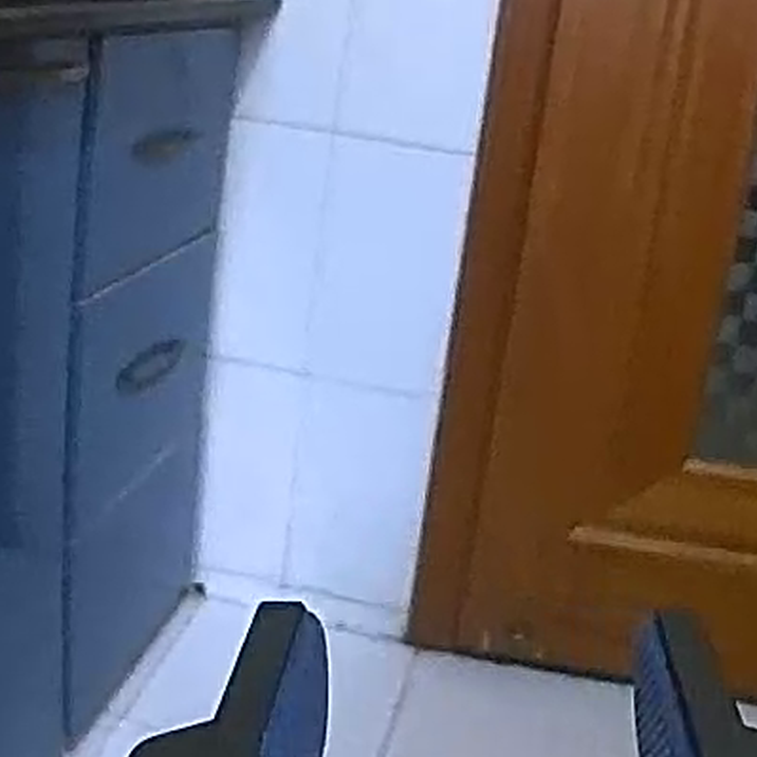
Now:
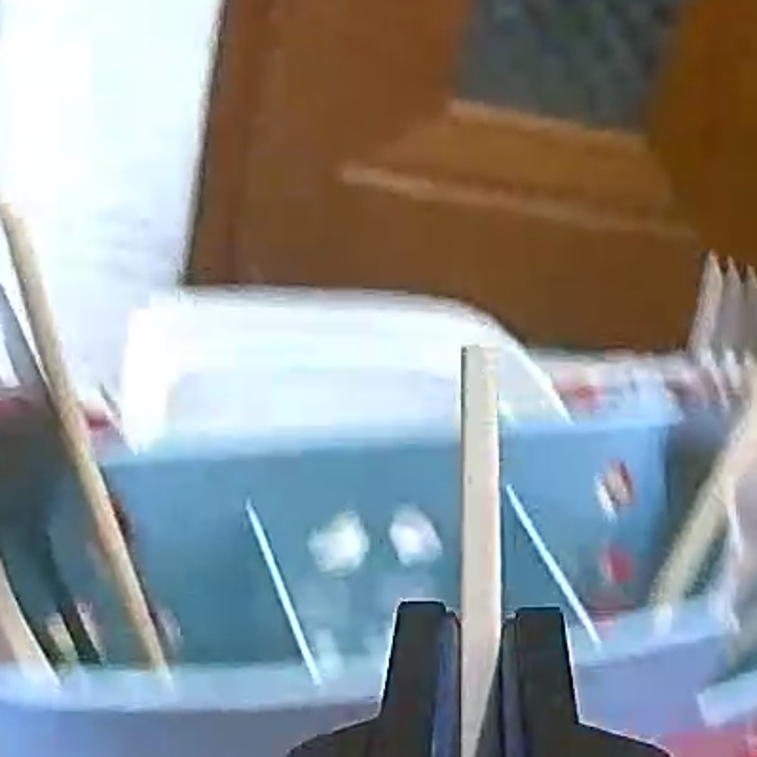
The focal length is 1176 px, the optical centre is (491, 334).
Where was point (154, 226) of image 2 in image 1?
[376, 587]
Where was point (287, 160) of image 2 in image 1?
[518, 520]
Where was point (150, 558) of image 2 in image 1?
out of view
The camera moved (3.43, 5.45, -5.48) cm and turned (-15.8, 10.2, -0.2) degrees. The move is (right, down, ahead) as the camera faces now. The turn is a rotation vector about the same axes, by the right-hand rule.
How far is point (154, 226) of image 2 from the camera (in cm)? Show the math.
In image 1: (376, 587)
Lens distortion: too large to triangulate
Depth by eye ≈ 154.8 cm
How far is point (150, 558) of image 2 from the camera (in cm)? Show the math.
In image 1: out of view, so can't triangulate
Depth by eye ≈ 24.0 cm
